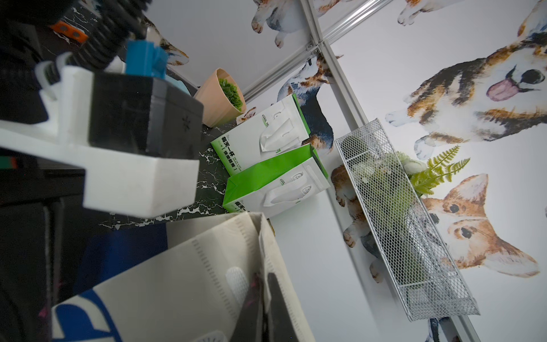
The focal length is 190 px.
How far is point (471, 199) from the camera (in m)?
0.45
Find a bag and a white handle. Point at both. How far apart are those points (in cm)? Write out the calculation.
Bag: pixel (276, 131), depth ≈ 51.0 cm
White handle: pixel (276, 193), depth ≈ 45.6 cm
Difference in the image plane ≈ 14.8 cm
Depth difference = 51.0 - 45.6 = 5.4 cm
Straight-line distance = √(difference in the image plane² + depth difference²) = √(14.8² + 5.4²) = 15.8 cm
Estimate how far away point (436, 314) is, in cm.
35.3
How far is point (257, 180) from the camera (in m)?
0.48
